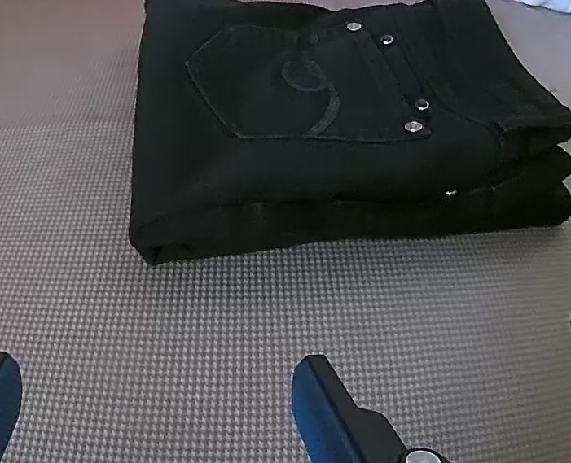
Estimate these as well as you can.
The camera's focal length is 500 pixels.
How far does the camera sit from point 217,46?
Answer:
28.8cm
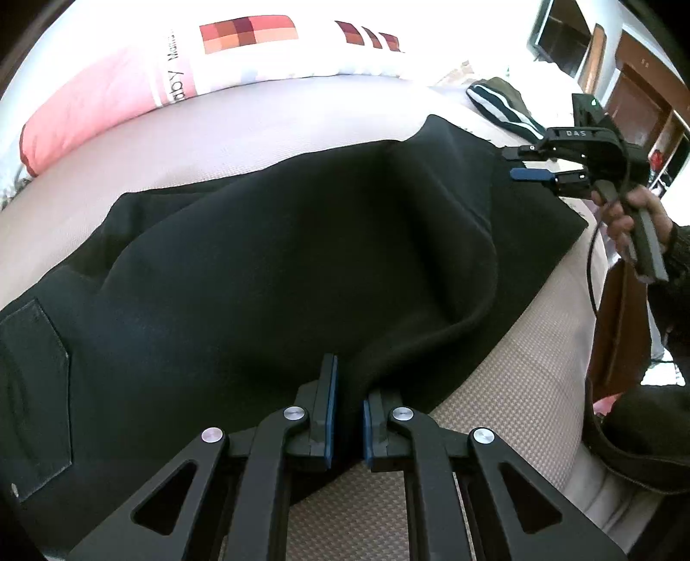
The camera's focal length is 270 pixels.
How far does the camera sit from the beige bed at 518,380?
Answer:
13.5cm
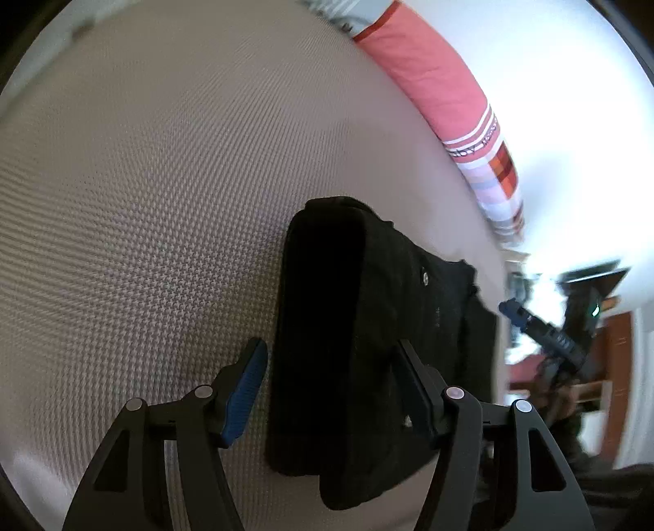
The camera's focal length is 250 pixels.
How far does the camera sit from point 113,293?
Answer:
7.7cm
